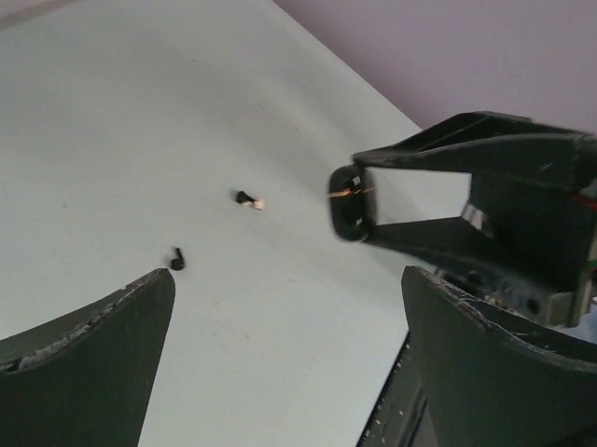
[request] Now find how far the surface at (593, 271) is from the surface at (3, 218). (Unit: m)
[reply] Best guess: 0.524 m.
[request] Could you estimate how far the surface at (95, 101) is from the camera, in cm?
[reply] About 54.1 cm from the camera.
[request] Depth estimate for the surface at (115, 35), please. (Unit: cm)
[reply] Depth: 60.3 cm.
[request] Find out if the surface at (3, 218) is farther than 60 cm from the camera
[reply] no
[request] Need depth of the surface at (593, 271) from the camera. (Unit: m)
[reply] 0.182 m or so.
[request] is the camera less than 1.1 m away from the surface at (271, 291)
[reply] yes
